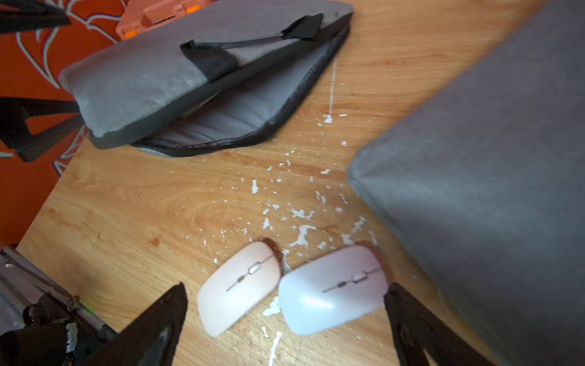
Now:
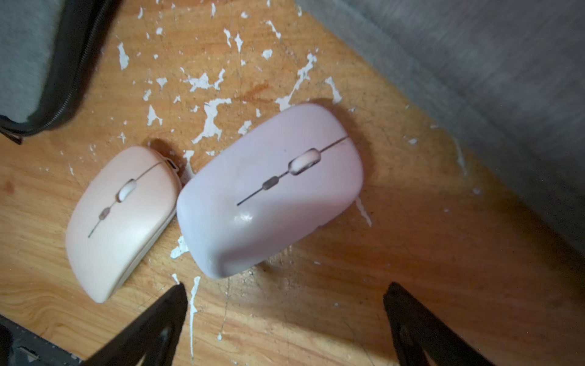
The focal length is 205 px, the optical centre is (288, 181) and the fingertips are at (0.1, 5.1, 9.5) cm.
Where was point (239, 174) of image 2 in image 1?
[325, 276]
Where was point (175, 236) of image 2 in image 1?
[269, 301]
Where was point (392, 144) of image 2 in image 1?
[403, 275]
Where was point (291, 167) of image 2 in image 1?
[352, 278]
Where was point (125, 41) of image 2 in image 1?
[257, 179]
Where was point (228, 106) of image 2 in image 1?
[313, 230]
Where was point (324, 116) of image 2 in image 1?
[369, 254]
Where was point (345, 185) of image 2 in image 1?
[379, 294]
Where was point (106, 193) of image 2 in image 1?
[241, 266]
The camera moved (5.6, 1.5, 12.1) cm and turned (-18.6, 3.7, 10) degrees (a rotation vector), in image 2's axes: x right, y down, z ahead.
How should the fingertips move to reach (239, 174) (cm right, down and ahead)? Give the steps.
Match in image 1: (325, 276)
Lens distortion: small
Corrected for the turn = (325, 276) rotated by (18.6, -3.7, -10) degrees = (318, 197)
Shift in x = 318 - 239 = 79 px
Pixels from centre = 318 - 288 = 30 px
Depth = (focal length * move right - pixels from centre * move ahead) / shift = (205 * 5.6 - 30 * 12.1) / 79 = (1148 - 363) / 79 = 785 / 79 = 9.9 cm
Right of the camera = (x - centre x) * depth / focal length = (239 - 288) * 9.9 / 205 = -2.4 cm
Down from the camera = (y - centre y) * depth / focal length = (174 - 181) * 9.9 / 205 = -0.3 cm
From the fingertips = (right, down, depth) - fingertips = (-2.4, -0.3, 9.9) - (0.1, 5.1, 9.5) = (-2.5, -5.4, 0.4) cm
Is that point where the fingertips would close? no
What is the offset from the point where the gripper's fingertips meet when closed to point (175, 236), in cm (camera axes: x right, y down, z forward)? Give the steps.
Match in image 1: (269, 301)
Lens distortion: small
Corrected for the turn = (269, 301) rotated by (18.6, -3.7, -10) degrees = (272, 227)
Shift in x = 272 - 175 = 97 px
Pixels from centre = 272 - 288 = -16 px
Depth = (focal length * move right - pixels from centre * move ahead) / shift = (205 * 5.6 - (-16) * 12.1) / 97 = (1148 - (-193.6)) / 97 = 1341.6 / 97 = 13.8 cm
Right of the camera ≈ -7.6 cm
Down from the camera ≈ 3.5 cm
From the fingertips = (right, down, depth) - fingertips = (-7.6, 3.5, 13.8) - (0.1, 5.1, 9.5) = (-7.7, -1.6, 4.3) cm
Is that point where the fingertips would close? no
